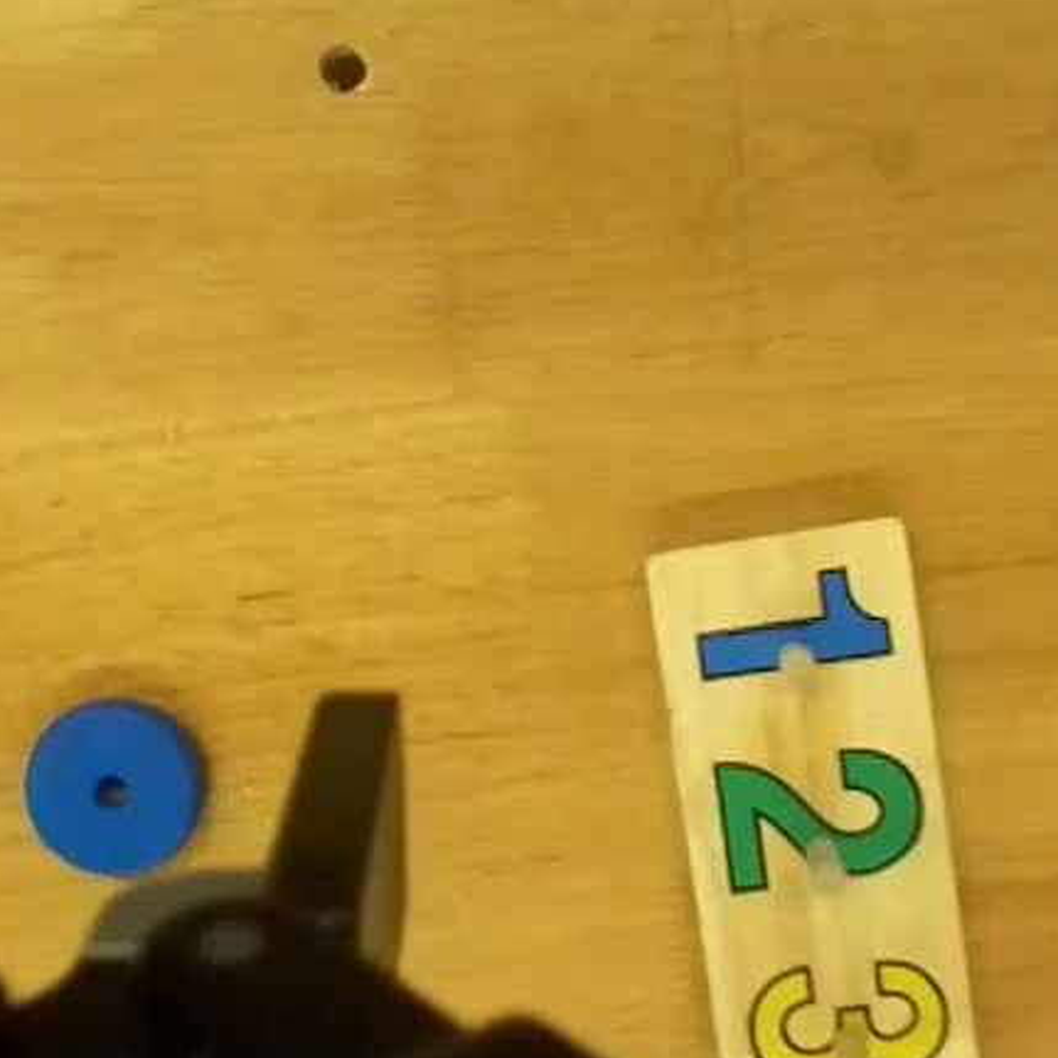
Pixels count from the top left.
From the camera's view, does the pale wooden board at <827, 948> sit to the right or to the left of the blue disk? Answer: right
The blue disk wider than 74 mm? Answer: no
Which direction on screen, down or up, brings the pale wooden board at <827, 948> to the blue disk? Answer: up
